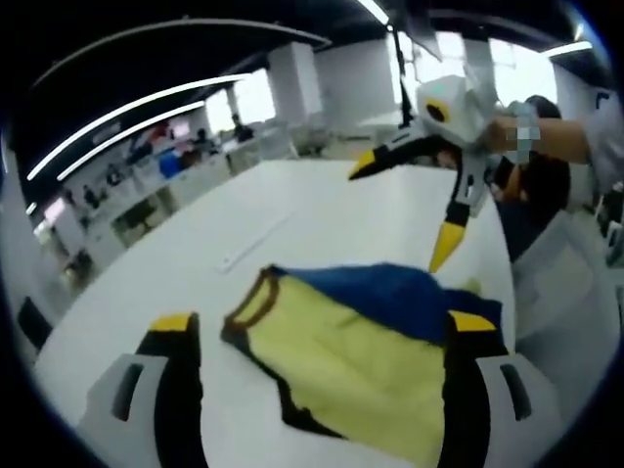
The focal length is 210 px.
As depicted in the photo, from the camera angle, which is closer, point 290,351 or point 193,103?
point 290,351

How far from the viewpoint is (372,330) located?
0.885ft

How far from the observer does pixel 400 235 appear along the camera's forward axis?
0.432 meters

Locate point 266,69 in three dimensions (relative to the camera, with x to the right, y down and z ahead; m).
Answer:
(-1.116, -3.840, 3.668)

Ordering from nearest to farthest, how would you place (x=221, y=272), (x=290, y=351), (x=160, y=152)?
1. (x=290, y=351)
2. (x=221, y=272)
3. (x=160, y=152)

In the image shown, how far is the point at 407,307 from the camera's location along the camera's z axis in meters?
0.271

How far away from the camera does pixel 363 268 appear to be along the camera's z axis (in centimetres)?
34.9

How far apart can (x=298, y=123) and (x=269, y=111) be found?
5.145 feet

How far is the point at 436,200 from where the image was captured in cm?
52.3

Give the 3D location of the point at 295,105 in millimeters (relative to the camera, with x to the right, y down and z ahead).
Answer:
(-346, -2559, 3588)

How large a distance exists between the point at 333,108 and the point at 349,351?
16.586 feet

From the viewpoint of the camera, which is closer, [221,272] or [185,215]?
[221,272]

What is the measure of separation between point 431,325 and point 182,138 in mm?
5473

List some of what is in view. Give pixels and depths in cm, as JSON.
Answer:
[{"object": "white desk", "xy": [322, 214], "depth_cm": 56.5}, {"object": "yellow-and-blue garment", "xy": [360, 342], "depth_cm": 25.8}]

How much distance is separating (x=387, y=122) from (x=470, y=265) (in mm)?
2196

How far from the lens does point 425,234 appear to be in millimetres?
416

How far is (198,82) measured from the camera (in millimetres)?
3421

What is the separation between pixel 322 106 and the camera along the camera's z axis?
3.933 meters
